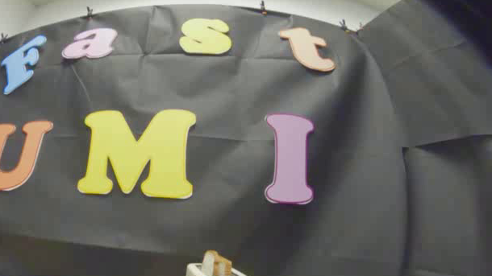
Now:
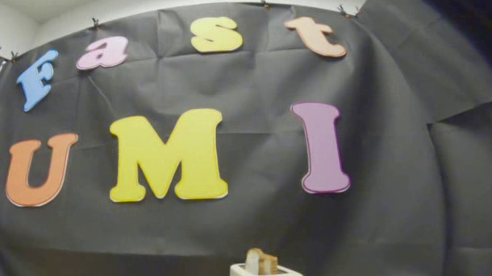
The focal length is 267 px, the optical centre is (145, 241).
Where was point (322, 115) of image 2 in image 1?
[295, 128]
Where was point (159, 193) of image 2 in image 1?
[125, 188]
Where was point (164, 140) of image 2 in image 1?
[136, 137]
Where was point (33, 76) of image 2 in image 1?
[18, 60]
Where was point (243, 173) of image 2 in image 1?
[209, 176]
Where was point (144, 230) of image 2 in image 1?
[108, 223]
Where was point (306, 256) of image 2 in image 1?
[263, 262]
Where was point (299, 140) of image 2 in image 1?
[269, 150]
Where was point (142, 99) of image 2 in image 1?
[121, 94]
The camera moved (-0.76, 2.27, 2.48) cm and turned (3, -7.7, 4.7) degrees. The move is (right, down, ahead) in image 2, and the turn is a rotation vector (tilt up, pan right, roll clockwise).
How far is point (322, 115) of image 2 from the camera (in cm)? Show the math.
Match in image 1: (295, 128)
Lens distortion: too large to triangulate
Depth ~ 55.0 cm
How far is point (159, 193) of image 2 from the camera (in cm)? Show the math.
Match in image 1: (125, 188)
Lens distortion: too large to triangulate
Depth ~ 75.9 cm
